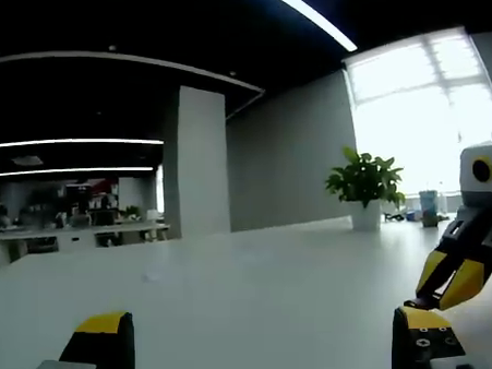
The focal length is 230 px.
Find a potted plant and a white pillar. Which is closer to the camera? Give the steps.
Potted plant: at (367, 182), depth ≈ 83.8 cm
White pillar: at (196, 199), depth ≈ 230.7 cm
Depths: 83.8 < 230.7
Closer to the camera: potted plant
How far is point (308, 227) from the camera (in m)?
1.18
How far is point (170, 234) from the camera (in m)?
2.35
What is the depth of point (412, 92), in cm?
171.3
